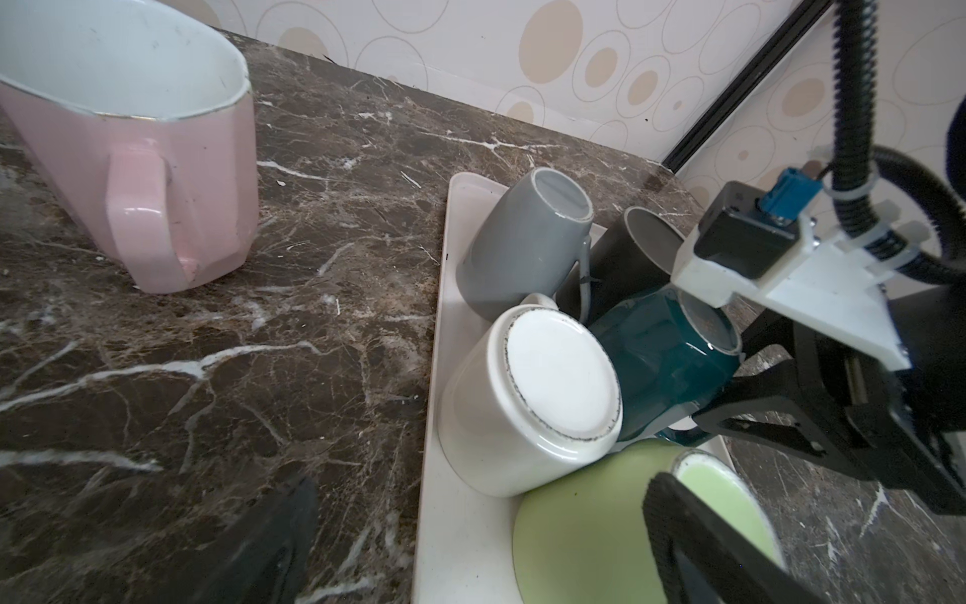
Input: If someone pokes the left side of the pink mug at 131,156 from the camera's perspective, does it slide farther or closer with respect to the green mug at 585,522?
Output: Closer
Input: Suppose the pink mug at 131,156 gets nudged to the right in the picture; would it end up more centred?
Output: Yes
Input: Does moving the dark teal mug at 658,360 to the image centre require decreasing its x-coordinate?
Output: Yes
